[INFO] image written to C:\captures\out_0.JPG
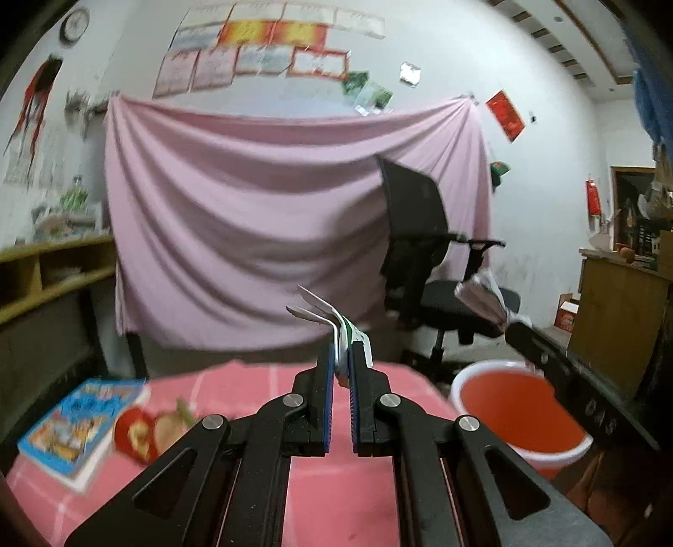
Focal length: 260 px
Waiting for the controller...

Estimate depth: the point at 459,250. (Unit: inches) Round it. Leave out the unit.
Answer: 46
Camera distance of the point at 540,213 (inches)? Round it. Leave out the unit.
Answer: 56
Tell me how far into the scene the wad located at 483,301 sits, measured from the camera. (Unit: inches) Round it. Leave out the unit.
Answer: 6
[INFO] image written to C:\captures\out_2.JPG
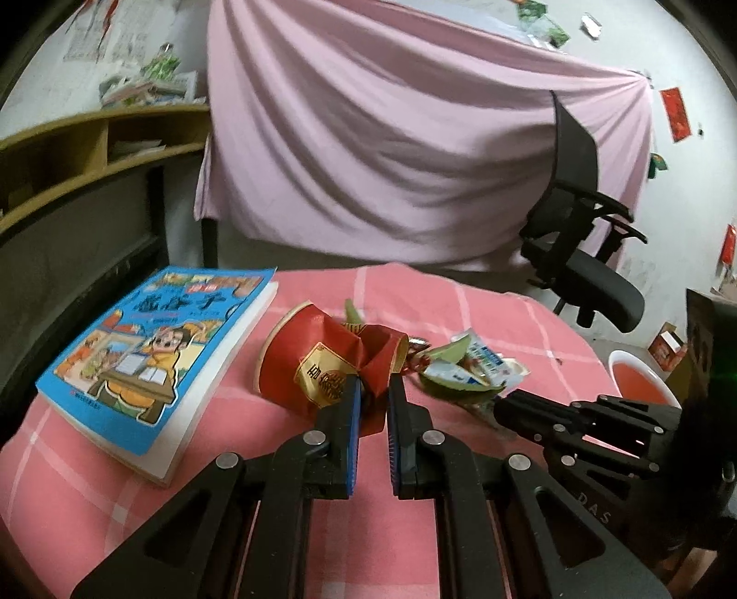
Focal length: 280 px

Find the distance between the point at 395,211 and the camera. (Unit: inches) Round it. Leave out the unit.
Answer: 36
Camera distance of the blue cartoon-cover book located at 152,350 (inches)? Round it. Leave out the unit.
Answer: 6
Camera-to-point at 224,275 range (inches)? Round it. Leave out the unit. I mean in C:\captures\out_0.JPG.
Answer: 36
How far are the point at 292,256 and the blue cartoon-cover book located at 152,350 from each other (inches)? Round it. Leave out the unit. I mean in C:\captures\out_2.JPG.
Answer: 38
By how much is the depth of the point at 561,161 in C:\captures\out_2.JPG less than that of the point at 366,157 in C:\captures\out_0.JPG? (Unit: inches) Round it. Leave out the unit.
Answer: 17
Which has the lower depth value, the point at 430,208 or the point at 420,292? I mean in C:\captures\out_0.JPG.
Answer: point at 420,292
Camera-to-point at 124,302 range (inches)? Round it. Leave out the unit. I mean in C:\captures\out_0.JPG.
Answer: 31
